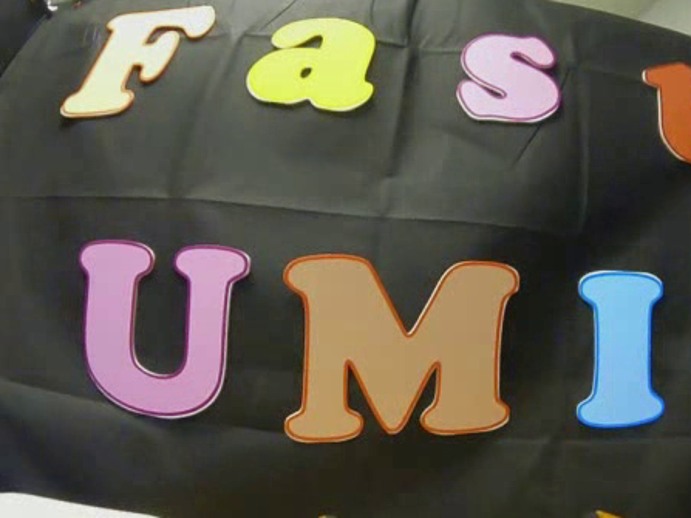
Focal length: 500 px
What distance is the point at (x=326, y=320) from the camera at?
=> The camera is 27.5in from the point at (x=326, y=320).
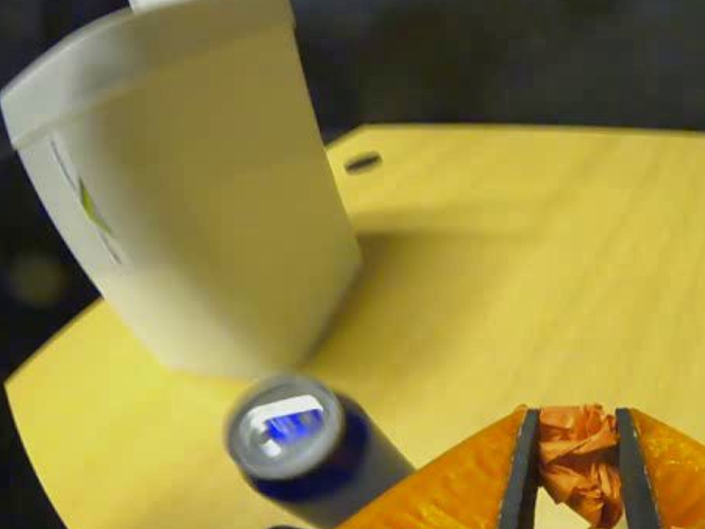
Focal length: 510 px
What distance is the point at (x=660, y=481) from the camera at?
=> The camera is 3.6in from the point at (x=660, y=481).
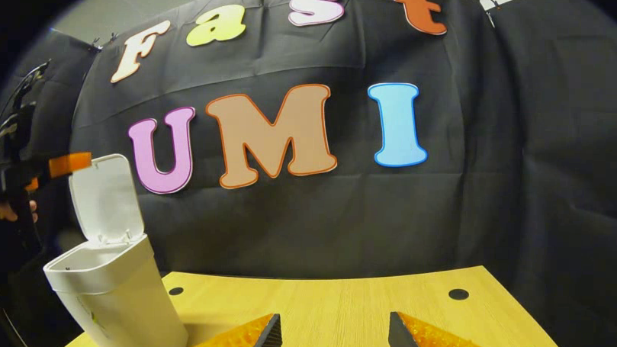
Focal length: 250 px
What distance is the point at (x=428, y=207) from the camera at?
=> The camera is 26.7in from the point at (x=428, y=207).
